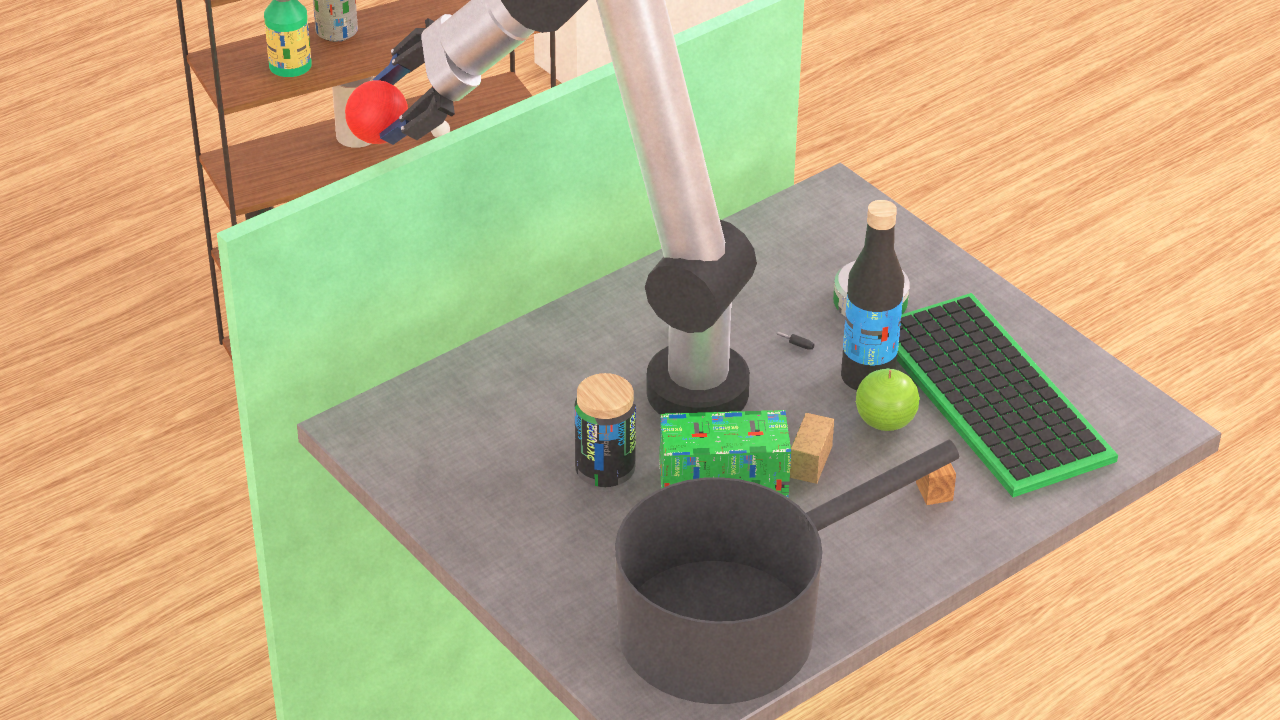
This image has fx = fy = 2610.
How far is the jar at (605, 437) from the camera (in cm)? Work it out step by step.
True size ~ 12.1 cm
Edge pixels: (605, 373), (605, 486)
Apparent size = 486 - 373 = 113 px
Depth = focal length * true size / apparent size = 2610 * 12.1 / 113 = 279.5 cm
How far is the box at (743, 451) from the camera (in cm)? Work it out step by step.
True size ~ 13.4 cm
Edge pixels: (660, 450), (790, 453)
Apparent size = sqrt((790 - 660)**2 + (453 - 450)**2) = 130 px
Depth = focal length * true size / apparent size = 2610 * 13.4 / 130 = 269.0 cm
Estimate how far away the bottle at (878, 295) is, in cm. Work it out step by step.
True size ~ 6.0 cm
Edge pixels: (847, 293), (902, 297)
Apparent size = sqrt((902 - 847)**2 + (297 - 293)**2) = 55 px
Depth = focal length * true size / apparent size = 2610 * 6.0 / 55 = 284.7 cm
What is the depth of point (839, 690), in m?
3.77
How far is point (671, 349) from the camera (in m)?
2.80
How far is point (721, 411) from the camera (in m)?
2.81
